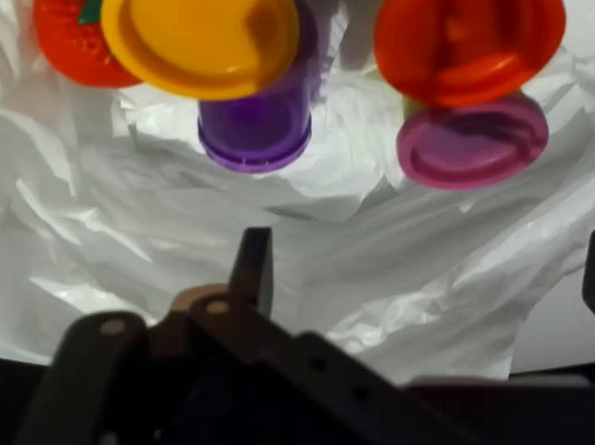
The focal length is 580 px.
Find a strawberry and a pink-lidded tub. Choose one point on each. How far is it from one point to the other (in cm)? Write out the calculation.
Strawberry: pixel (75, 25), depth ~ 17.6 cm
Pink-lidded tub: pixel (473, 145), depth ~ 20.6 cm
Difference in the image plane ~ 13.2 cm
Depth difference = 20.6 - 17.6 = 3.0 cm
Distance = sqrt(difference in the image plane**2 + depth difference**2) = sqrt(13.2**2 + 3.0**2) = 13.5 cm
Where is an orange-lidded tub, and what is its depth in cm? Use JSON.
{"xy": [198, 5], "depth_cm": 15.1}
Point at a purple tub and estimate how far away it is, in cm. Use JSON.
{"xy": [254, 126], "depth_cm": 21.7}
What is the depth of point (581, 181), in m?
0.22
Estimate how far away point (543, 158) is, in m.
0.27
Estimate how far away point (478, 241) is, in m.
0.25
